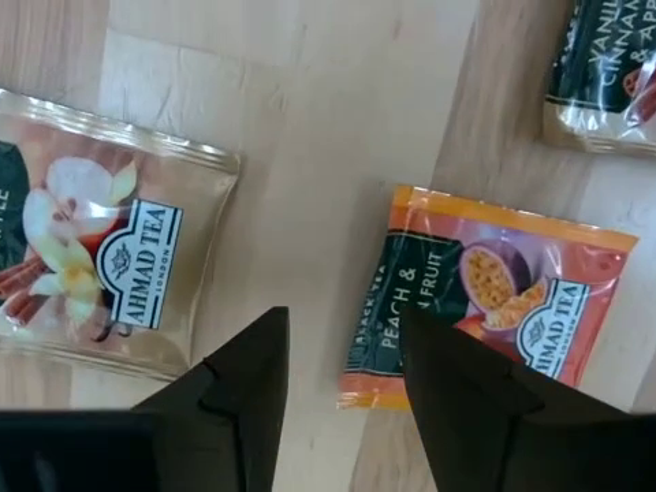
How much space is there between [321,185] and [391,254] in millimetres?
28

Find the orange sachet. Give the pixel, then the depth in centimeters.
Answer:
(496, 293), 13.3 centimeters

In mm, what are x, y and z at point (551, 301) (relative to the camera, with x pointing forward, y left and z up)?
(136, -67, -17)

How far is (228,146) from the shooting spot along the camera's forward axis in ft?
0.37

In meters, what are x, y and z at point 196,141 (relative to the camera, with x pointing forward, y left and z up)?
(0.111, 0.034, 0.027)

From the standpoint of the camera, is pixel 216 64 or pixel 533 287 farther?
pixel 533 287

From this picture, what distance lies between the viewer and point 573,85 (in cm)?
12.0

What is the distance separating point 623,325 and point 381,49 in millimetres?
117

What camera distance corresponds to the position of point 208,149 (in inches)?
4.40

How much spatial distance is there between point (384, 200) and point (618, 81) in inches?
2.76

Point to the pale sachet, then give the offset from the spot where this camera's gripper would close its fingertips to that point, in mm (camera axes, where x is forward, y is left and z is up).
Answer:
[66, 246], offset (0, 72, 20)

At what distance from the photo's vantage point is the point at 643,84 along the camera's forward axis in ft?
0.41

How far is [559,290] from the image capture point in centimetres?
13.6

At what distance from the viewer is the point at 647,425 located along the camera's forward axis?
3.9 cm

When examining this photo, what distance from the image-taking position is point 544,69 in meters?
0.12

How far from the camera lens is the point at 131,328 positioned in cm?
11.9

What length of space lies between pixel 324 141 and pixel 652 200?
10.2 cm

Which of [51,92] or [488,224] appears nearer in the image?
[51,92]
